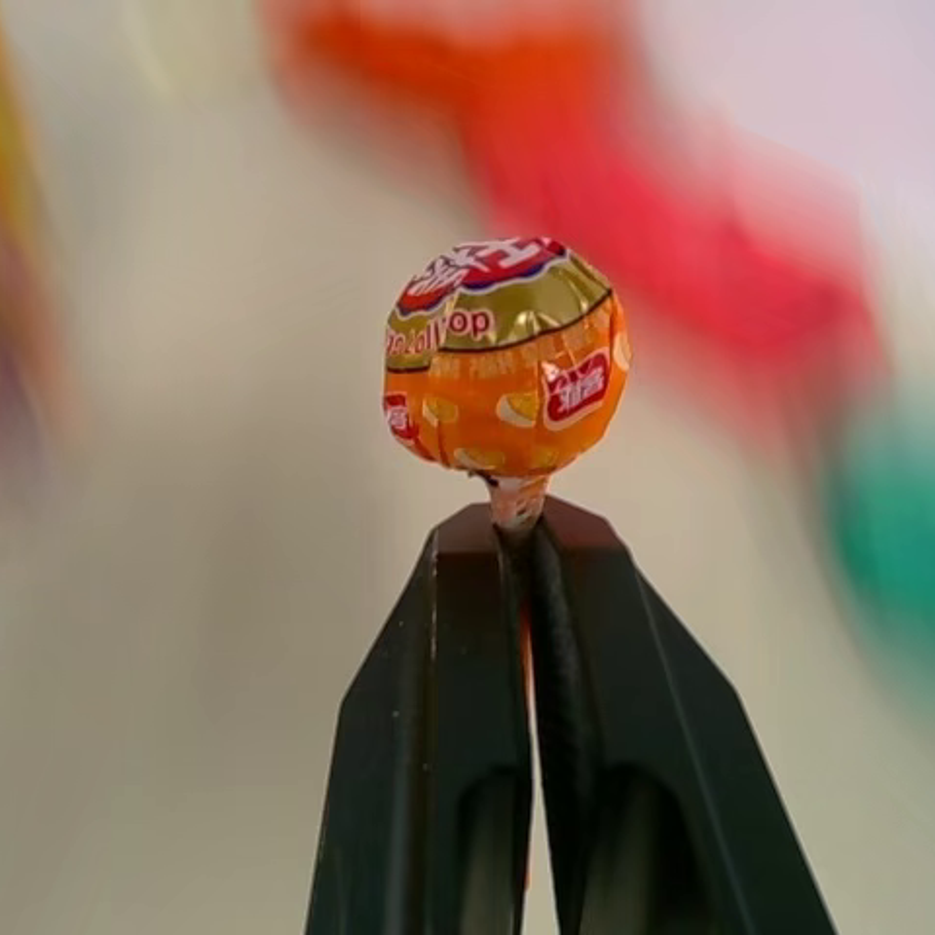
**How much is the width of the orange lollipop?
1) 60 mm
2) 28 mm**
2

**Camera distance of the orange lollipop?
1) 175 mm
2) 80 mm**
2

